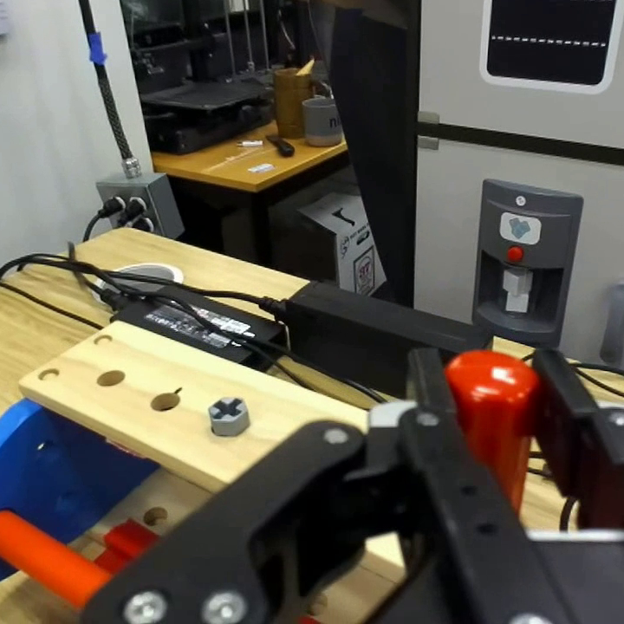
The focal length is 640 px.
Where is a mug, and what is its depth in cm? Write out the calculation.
Position in the image: (320, 107)
Edge pixels: (320, 98), (325, 145)
Apparent size = √((325 − 320)² + (145 − 98)²) = 47 px
True size ≈ 9.8 cm
Depth = focal length × true size / apparent size = 640 × 9.8 / 47 = 133.4 cm
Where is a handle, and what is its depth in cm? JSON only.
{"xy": [620, 293], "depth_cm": 64.5}
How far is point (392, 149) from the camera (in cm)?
112.1
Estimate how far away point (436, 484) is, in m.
0.10
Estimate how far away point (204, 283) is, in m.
0.66
